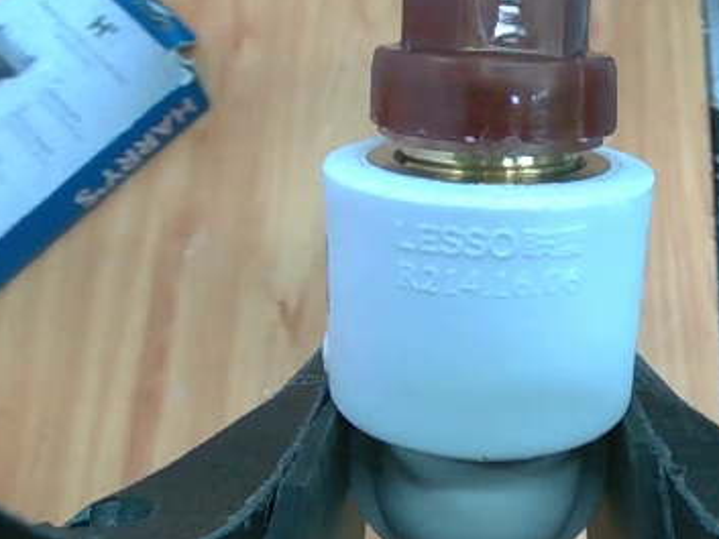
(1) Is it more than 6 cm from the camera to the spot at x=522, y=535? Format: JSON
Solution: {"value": true}
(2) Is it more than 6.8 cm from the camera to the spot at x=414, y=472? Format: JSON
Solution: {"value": true}
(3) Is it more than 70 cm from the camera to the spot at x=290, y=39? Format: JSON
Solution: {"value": false}
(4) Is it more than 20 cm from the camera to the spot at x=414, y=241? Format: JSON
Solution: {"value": false}
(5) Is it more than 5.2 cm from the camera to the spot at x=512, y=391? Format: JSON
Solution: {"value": true}
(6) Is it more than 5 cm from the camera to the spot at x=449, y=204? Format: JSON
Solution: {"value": true}
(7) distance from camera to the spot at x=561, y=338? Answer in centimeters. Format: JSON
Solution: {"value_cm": 9.4}
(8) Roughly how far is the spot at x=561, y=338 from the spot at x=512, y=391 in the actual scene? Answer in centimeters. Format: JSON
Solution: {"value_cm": 0.8}
